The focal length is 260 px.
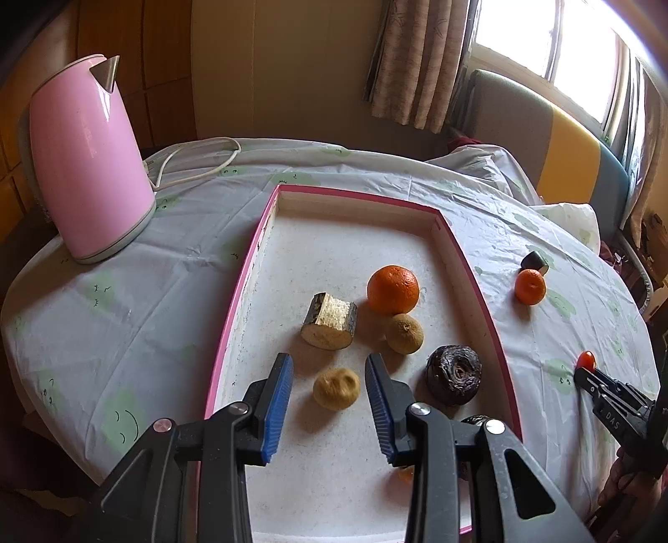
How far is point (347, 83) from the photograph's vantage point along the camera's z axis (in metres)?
0.91

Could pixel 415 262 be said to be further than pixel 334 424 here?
Yes

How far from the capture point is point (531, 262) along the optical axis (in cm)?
25.0

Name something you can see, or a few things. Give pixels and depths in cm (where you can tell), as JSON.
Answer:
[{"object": "cut pale chunk", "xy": [329, 320], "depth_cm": 15.4}, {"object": "dark purple fruit", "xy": [454, 374], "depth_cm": 14.7}, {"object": "pink-rimmed tray", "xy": [242, 292], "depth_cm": 17.1}, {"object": "round brown fruit", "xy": [336, 388], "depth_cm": 13.2}, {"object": "small brown fruit", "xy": [403, 333], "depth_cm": 16.3}, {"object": "pink kettle", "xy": [87, 158]}]

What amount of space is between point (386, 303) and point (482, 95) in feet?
3.48

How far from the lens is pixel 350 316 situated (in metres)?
0.16

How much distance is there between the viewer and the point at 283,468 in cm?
11.9

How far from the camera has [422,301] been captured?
0.21 m

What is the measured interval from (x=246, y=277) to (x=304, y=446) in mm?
120

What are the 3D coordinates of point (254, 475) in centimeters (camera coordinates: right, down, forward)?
(-4.2, 10.4, 11.4)

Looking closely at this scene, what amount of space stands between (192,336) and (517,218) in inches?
20.19

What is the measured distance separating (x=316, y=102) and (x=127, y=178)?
116.1 centimetres

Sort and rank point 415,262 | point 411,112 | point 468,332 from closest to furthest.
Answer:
1. point 468,332
2. point 415,262
3. point 411,112

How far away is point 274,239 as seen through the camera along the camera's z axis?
24.0 centimetres

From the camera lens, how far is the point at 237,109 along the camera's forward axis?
1.12 meters

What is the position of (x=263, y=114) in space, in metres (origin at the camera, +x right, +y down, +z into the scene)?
(-0.352, -0.963, 1.122)

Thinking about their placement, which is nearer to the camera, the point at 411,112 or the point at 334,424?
the point at 334,424

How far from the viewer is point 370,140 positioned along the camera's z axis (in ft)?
3.62
